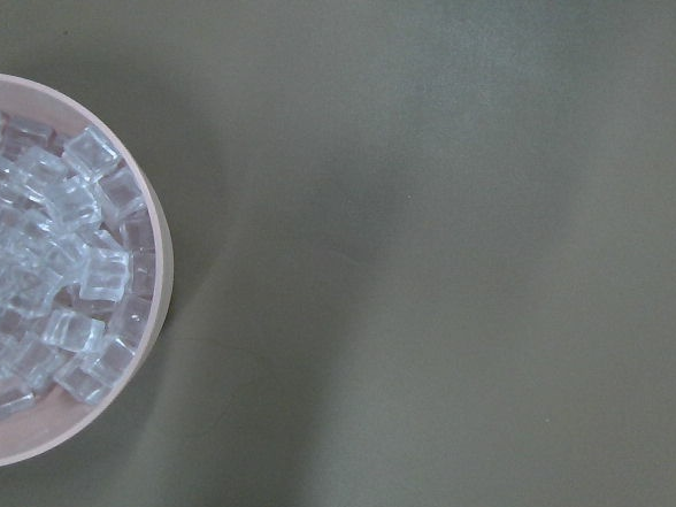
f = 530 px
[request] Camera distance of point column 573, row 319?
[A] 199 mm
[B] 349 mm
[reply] B
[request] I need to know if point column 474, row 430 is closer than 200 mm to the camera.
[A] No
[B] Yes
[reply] A
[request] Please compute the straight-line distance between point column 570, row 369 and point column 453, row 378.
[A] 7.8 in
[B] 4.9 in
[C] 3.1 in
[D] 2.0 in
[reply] C
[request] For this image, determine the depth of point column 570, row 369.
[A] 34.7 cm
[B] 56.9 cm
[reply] A
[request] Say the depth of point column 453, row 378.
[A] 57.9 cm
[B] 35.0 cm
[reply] B
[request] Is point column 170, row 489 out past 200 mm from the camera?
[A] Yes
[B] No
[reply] A
